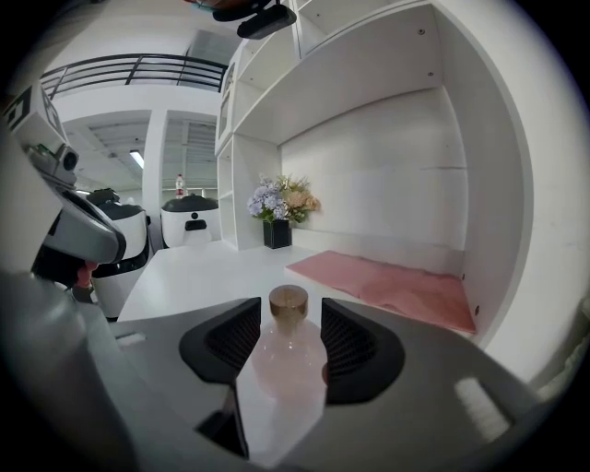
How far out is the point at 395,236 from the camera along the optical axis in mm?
329

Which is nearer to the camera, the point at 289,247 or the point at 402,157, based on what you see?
the point at 402,157

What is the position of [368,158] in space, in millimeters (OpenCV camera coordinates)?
(218, -222, 354)

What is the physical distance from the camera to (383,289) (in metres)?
0.22

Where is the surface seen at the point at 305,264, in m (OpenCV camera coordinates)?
(0.030, 0.083, 0.368)

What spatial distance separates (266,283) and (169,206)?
1095 mm

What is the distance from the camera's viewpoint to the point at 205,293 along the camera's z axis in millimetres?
252

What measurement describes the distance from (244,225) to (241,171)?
8.77 inches

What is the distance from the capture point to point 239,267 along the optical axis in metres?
0.39

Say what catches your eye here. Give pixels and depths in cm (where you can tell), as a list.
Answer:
- small container (288, 358)
- pink mat (387, 287): 22.4 cm

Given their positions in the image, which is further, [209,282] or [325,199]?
[325,199]

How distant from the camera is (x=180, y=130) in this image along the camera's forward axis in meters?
1.61

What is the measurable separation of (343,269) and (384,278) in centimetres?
9.7

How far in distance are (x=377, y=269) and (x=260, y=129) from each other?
629mm

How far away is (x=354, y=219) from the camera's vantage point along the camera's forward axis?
1.373 ft

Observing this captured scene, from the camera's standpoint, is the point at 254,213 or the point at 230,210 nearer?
the point at 254,213

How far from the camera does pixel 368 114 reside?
12.52 inches

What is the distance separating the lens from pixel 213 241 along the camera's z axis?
104.4 cm
